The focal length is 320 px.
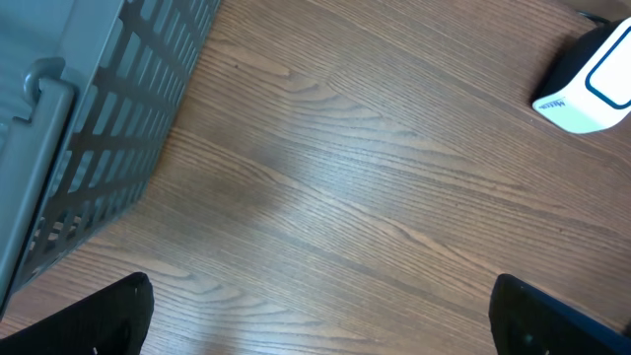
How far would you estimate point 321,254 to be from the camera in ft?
1.393

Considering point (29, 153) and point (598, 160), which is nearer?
point (29, 153)

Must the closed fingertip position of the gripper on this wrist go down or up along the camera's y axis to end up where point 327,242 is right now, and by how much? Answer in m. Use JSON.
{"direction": "down", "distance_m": 0.051}

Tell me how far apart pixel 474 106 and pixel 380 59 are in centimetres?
14.8

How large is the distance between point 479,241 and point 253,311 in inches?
12.90

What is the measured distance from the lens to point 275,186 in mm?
410

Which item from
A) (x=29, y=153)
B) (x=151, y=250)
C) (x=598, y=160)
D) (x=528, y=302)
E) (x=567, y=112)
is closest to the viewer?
(x=528, y=302)

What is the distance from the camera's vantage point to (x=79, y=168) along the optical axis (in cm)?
17.4

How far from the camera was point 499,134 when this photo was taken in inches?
17.60

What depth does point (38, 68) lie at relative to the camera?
4.70 inches

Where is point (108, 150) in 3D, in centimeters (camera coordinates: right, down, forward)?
(-13.4, -1.8, 20.4)

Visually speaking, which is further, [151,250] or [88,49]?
[151,250]

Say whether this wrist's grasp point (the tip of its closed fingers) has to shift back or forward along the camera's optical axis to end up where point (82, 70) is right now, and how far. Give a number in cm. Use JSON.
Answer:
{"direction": "forward", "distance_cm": 3.4}

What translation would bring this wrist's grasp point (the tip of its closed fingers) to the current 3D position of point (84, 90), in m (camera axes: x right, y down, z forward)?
(-0.095, -0.070, 0.036)

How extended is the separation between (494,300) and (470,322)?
450 mm

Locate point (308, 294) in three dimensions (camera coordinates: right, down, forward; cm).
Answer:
(-1.1, 15.5, 42.6)

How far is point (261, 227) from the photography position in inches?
16.19

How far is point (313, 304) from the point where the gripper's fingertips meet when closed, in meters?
0.359

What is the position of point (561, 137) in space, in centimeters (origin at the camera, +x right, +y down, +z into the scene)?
(35.6, -5.9, 46.1)

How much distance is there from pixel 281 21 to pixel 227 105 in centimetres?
12.4

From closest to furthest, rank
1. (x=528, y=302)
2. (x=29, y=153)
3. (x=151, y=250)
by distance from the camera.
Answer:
(x=528, y=302) → (x=29, y=153) → (x=151, y=250)

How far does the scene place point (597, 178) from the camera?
18.67 inches

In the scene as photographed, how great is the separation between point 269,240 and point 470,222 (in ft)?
0.923

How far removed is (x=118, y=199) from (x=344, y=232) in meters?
0.263

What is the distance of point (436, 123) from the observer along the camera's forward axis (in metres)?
0.434

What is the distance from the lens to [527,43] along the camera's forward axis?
17.49 inches

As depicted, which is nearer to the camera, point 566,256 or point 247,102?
point 247,102
